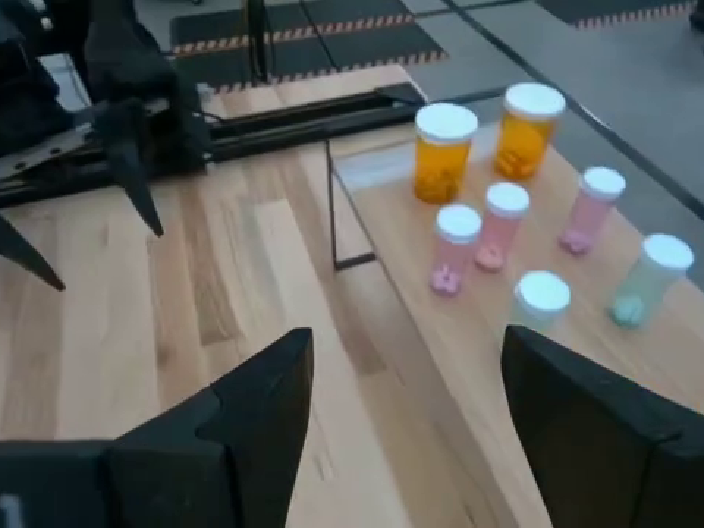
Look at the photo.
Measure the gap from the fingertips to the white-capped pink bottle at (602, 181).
About 253 millimeters
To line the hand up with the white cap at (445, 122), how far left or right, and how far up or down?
45 millimeters to the right / 33 millimeters up
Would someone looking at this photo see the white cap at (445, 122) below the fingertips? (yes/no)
No
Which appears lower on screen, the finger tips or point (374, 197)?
The finger tips
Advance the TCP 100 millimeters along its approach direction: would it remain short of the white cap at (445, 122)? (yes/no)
Yes
